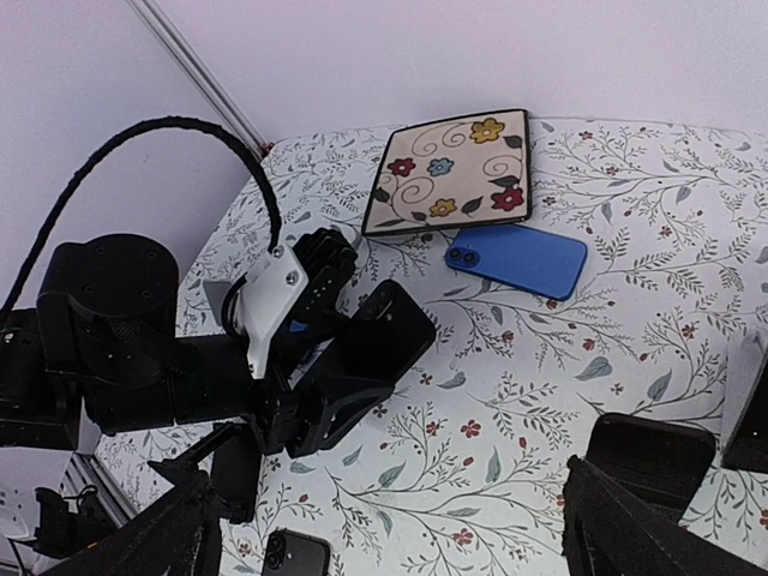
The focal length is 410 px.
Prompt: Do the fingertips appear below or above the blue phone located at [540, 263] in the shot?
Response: Below

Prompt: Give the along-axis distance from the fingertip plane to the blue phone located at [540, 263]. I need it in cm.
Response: 30.1 centimetres

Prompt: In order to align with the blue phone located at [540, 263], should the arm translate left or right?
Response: Right

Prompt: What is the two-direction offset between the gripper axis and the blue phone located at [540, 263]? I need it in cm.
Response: 15.6 centimetres right and 5.8 centimetres down

